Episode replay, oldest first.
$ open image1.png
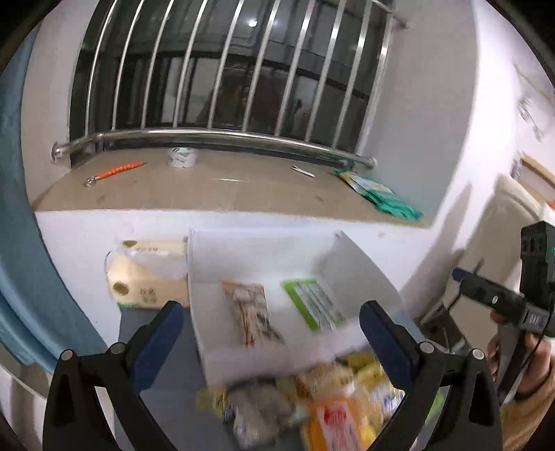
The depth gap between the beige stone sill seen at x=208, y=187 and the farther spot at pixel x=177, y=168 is seven centimetres.
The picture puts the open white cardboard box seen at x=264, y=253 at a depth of thirty-eight centimetres.
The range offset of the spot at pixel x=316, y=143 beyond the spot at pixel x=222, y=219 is forty-three centimetres.
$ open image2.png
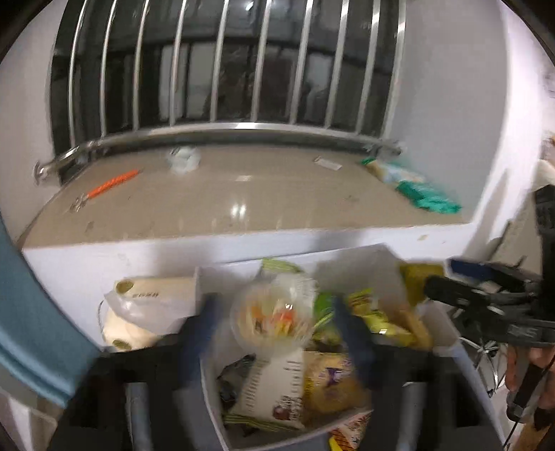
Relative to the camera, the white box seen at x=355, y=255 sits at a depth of thirty-one centimetres.
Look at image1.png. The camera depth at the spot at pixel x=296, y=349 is twenty centimetres.
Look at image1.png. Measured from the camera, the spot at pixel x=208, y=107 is sixty-two centimetres away.
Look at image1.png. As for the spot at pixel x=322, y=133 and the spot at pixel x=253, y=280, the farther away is the spot at pixel x=322, y=133.
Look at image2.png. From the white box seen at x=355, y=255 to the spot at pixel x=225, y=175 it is thirty-three centimetres.
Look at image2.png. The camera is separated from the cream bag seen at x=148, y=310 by twenty-one centimetres.
